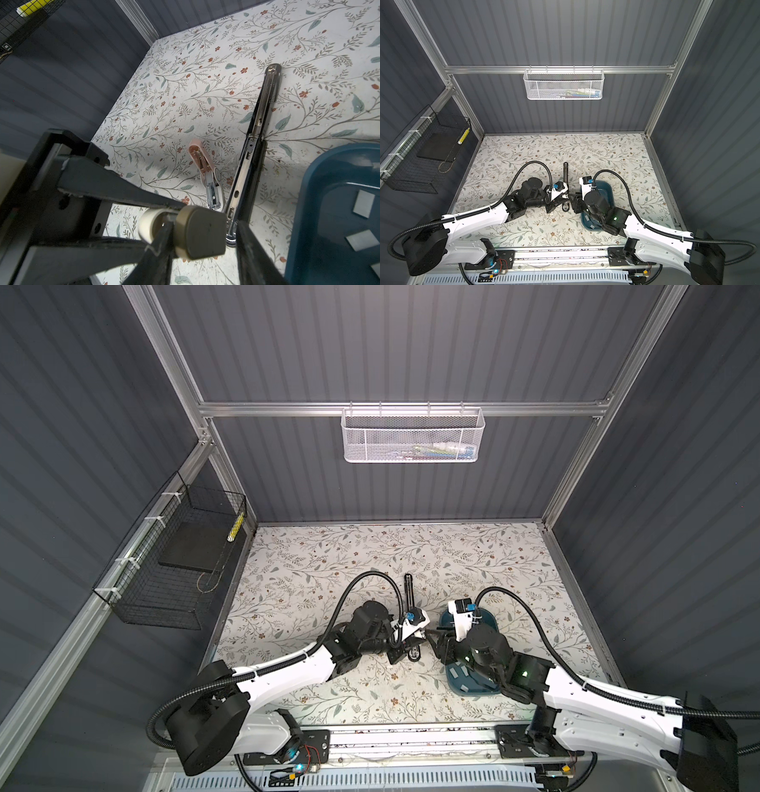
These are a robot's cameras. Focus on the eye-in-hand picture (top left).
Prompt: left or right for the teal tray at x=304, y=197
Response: Right.

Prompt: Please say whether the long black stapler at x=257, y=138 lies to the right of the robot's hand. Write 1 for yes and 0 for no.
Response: 1

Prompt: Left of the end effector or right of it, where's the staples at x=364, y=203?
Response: Right.

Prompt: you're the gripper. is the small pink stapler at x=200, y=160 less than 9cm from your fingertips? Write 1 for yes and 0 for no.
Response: 0

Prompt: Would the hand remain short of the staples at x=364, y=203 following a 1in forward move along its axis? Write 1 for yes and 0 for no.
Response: 1

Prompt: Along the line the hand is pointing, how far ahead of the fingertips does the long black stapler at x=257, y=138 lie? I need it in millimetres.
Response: 154mm.

